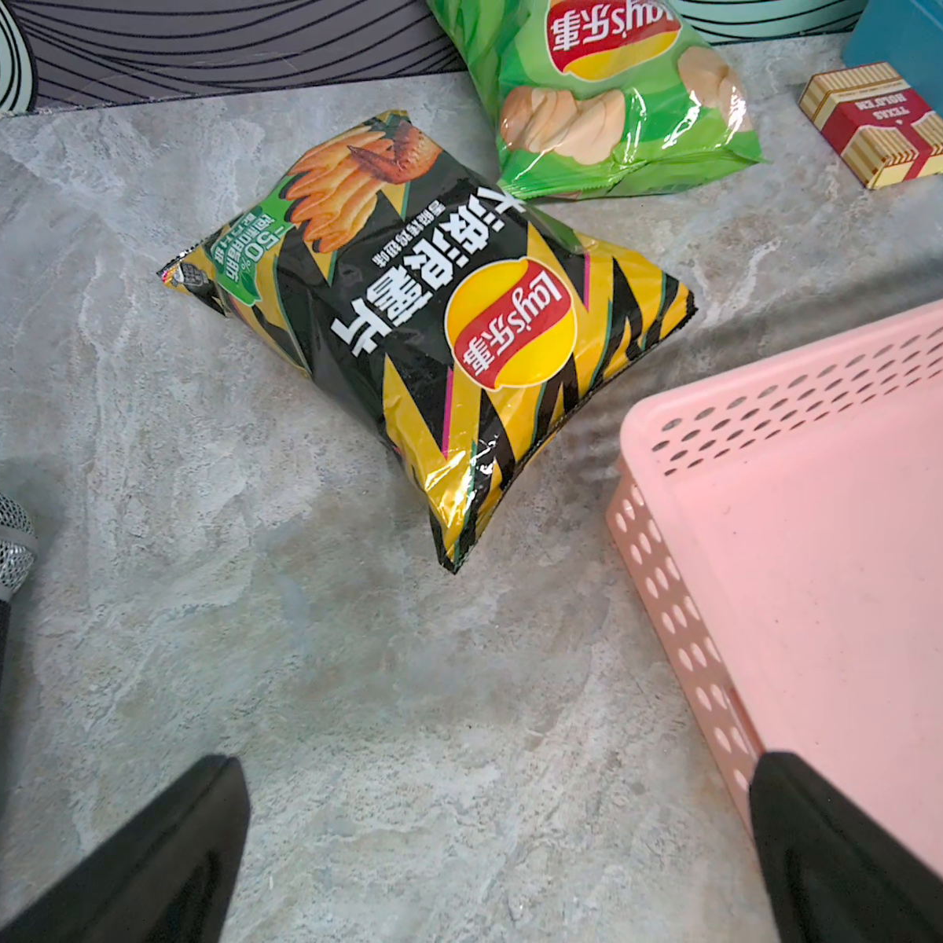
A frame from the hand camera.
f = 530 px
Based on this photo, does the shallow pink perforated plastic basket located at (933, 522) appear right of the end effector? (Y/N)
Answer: Y.
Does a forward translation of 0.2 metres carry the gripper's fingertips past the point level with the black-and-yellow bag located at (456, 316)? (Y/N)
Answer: Y.
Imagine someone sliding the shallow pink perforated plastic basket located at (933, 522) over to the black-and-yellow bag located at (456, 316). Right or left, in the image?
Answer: left
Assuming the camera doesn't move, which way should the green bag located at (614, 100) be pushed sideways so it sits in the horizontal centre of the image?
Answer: left
